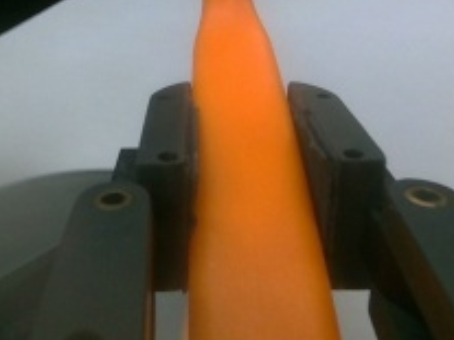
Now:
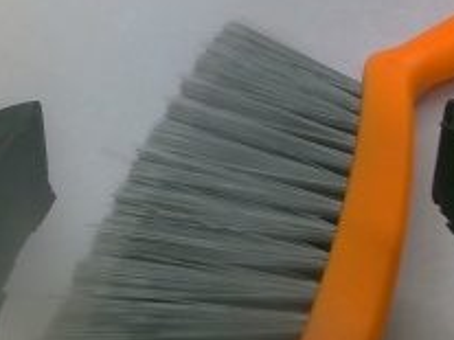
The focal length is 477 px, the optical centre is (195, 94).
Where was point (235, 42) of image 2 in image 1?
out of view
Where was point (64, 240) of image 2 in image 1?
out of view
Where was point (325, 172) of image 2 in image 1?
out of view
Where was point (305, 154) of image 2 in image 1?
out of view
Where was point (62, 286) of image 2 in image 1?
out of view
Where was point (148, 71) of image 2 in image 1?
out of view
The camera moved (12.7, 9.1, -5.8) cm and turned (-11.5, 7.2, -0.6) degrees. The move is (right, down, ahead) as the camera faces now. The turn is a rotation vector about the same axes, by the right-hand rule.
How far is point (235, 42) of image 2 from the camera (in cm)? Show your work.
Match in image 1: out of view, so can't triangulate
Depth ≈ 20.3 cm
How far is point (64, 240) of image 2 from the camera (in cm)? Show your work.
Match in image 1: out of view, so can't triangulate
Depth ≈ 14.6 cm
